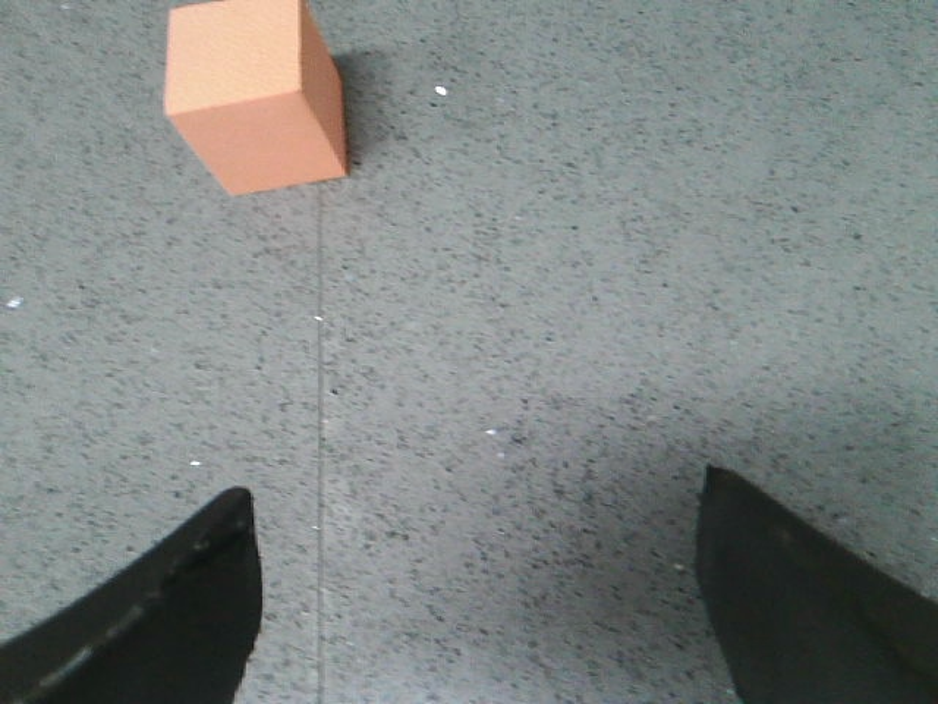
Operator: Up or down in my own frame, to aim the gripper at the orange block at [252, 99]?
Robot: up
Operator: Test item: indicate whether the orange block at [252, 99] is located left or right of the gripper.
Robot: left
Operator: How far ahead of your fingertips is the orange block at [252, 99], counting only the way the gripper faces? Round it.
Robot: about 9 in
